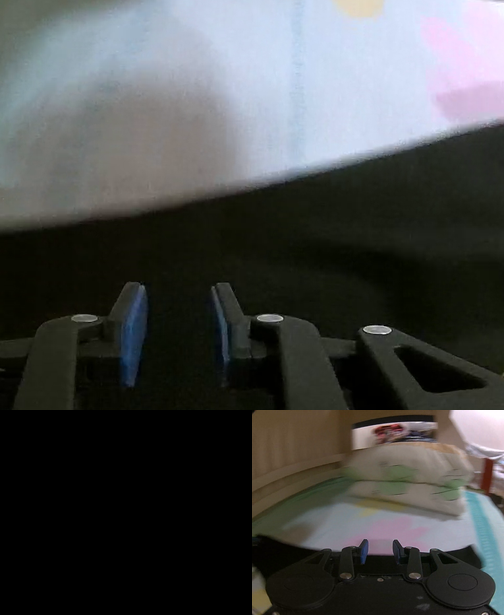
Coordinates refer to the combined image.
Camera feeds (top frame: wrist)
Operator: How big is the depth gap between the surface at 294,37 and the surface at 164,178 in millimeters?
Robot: 129 mm
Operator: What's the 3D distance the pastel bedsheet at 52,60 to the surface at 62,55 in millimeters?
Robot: 12 mm
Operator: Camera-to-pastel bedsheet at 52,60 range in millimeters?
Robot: 411 mm
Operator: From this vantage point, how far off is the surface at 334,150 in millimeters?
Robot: 342 mm
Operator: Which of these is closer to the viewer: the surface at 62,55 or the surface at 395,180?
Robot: The surface at 395,180
